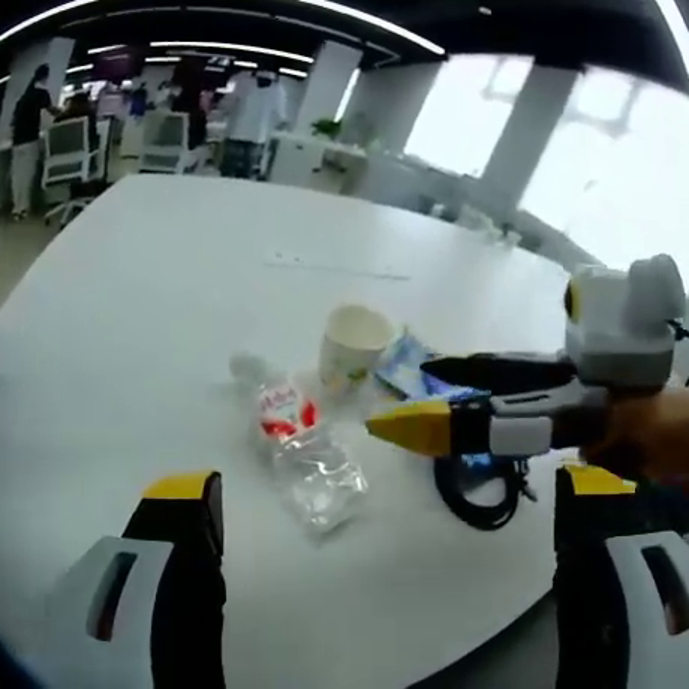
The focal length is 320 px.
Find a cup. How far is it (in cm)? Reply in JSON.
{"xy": [358, 333], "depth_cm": 31.3}
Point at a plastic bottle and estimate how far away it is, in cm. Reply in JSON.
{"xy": [322, 486], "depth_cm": 21.5}
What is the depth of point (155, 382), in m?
0.25
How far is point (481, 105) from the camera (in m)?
2.84
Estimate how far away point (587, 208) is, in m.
2.02
